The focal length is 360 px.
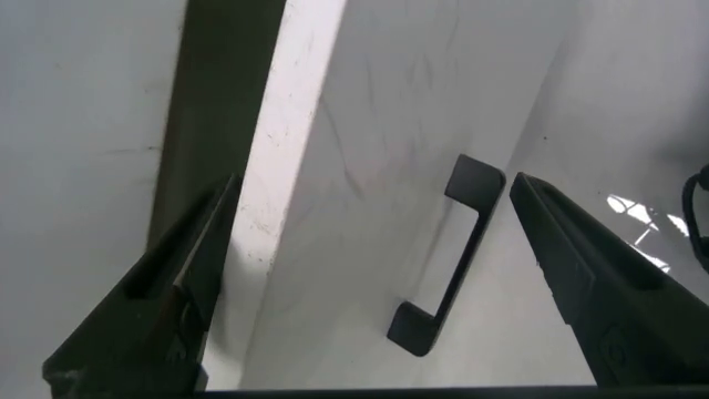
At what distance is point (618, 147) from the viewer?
0.830 feet

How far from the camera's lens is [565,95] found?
0.807ft

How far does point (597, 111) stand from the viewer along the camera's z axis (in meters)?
0.249

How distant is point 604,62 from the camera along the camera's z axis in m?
0.249

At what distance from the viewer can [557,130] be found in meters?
0.248

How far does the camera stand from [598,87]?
24.9 cm

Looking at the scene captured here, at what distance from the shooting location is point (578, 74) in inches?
9.86

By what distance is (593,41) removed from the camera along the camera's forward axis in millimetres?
252
